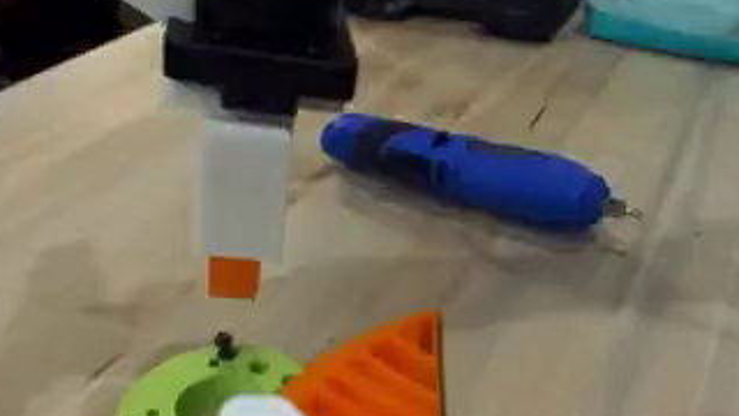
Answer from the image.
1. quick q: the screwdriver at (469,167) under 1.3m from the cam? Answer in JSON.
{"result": true}
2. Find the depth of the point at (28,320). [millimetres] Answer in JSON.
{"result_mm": 467}
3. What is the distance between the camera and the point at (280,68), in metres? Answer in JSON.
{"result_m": 0.297}
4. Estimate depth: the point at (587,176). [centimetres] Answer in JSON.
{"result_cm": 51.9}
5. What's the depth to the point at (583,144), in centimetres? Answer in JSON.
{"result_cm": 65.0}
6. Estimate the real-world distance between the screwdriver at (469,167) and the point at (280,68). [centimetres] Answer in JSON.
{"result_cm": 26.6}
